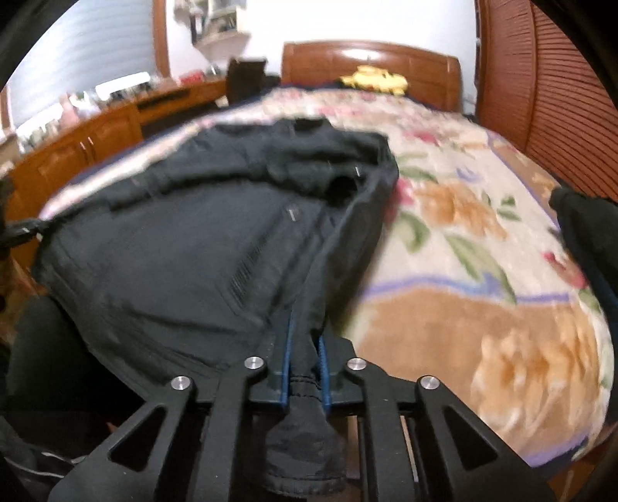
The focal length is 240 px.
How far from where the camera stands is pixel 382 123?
709mm

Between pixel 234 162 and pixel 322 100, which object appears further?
pixel 322 100

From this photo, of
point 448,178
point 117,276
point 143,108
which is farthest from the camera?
point 143,108

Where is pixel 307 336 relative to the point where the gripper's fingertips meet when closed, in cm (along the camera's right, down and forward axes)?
(0.1, 0.1, -2.3)

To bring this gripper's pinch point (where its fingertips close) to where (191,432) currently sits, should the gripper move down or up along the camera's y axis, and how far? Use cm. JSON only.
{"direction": "down", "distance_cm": 1.7}

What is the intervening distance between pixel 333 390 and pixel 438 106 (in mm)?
1992

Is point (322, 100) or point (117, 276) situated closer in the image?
point (117, 276)

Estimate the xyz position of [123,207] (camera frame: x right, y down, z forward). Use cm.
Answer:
(-26.1, -7.1, 27.0)

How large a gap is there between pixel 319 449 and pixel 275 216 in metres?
0.20

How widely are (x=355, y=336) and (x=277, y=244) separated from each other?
0.10m

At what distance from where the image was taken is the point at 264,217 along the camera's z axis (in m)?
0.23

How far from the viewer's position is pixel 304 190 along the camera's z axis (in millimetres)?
272

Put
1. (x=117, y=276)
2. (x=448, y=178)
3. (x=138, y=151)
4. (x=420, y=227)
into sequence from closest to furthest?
(x=117, y=276) → (x=420, y=227) → (x=448, y=178) → (x=138, y=151)

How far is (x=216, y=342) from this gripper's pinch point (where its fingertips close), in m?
0.06

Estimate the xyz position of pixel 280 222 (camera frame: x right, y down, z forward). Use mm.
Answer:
(-20, -32, 221)

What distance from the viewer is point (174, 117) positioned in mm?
1332

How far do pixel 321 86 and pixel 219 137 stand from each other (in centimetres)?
143.5

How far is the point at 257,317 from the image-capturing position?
149 millimetres

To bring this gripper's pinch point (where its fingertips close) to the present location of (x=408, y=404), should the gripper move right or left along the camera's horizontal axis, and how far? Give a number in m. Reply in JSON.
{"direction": "right", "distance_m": 0.033}

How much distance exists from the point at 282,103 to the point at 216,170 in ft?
3.81

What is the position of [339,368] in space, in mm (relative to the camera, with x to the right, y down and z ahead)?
(13, 40, 77)

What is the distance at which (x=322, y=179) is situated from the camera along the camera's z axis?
25.6cm

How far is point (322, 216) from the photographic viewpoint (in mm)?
231

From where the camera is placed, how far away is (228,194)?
27.5 centimetres

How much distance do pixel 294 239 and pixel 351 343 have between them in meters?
0.12

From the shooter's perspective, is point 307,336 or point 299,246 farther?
point 299,246

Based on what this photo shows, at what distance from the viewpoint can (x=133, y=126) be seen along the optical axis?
996 mm
